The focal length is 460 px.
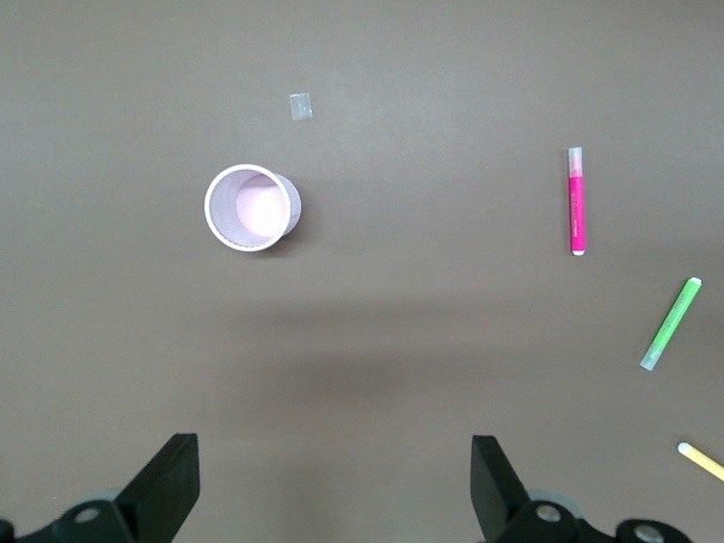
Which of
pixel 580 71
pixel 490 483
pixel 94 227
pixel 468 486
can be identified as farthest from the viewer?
pixel 468 486

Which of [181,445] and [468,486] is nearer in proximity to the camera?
[181,445]

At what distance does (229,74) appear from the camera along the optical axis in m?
0.55

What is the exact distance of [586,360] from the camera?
0.60 meters

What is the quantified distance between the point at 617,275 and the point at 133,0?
680 millimetres

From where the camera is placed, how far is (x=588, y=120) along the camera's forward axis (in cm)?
55.6

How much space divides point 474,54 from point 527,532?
0.56 m

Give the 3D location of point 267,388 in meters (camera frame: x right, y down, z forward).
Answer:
(-0.126, 0.155, 0.617)

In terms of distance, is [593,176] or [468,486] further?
[468,486]

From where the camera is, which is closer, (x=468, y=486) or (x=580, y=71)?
(x=580, y=71)

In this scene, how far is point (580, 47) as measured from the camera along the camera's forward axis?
543mm

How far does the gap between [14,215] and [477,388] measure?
635mm

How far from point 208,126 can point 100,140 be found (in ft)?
0.44

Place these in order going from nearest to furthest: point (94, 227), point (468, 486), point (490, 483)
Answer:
1. point (490, 483)
2. point (94, 227)
3. point (468, 486)

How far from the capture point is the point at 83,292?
599 millimetres

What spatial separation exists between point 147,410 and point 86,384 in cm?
8.8

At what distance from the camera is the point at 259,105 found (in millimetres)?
559

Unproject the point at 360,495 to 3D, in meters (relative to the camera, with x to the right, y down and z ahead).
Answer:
(-0.002, 0.311, 0.641)

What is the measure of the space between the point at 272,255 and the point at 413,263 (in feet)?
0.59

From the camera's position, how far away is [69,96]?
56.1cm

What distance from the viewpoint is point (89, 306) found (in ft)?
1.98

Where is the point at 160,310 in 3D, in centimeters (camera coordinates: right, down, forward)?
(-26.2, 5.0, 60.2)

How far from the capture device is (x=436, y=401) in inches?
24.30
